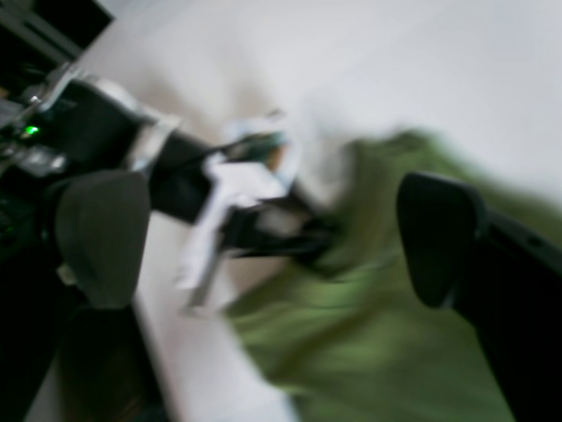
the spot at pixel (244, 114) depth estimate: 36 centimetres.
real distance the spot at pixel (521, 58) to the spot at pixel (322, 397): 31 centimetres.
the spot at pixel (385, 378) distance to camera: 23 centimetres.
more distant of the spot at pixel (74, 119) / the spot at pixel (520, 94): The spot at pixel (520, 94).
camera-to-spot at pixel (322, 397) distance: 24 centimetres.
